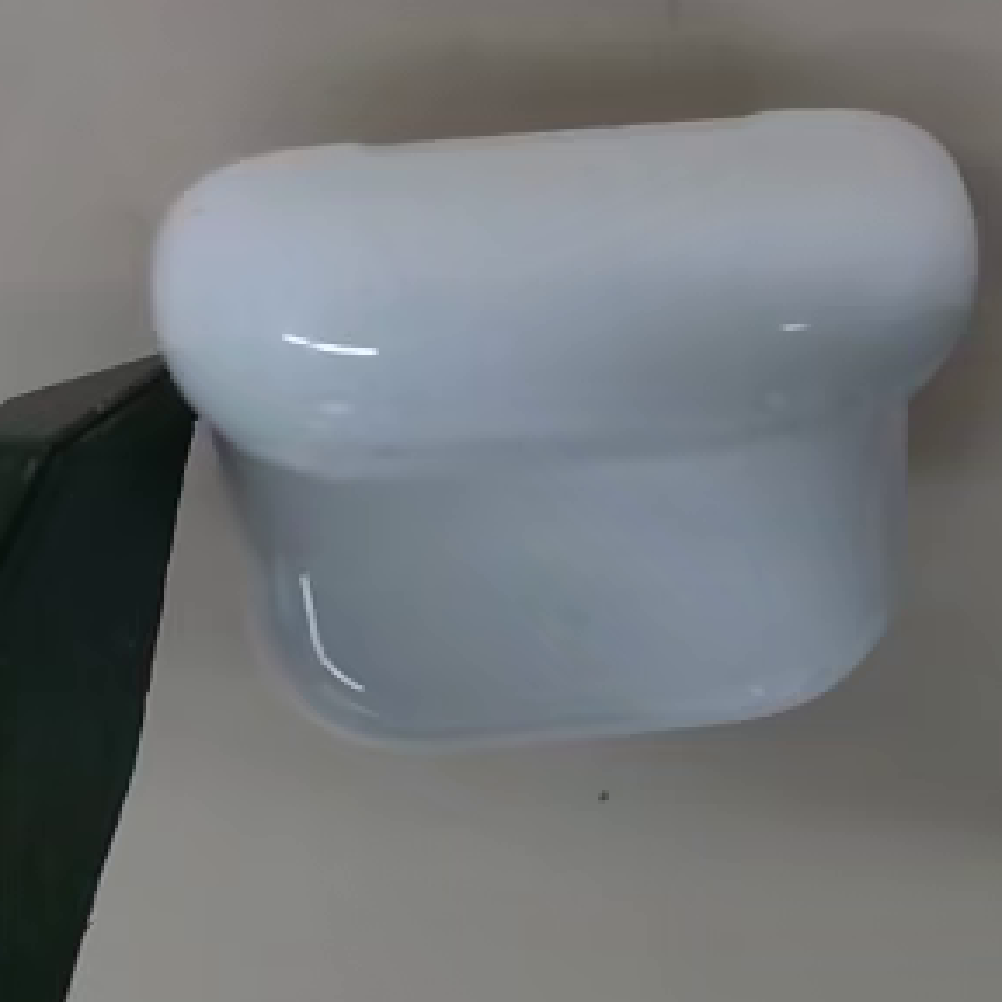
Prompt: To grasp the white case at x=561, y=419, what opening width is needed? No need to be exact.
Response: I'd estimate 5 centimeters.

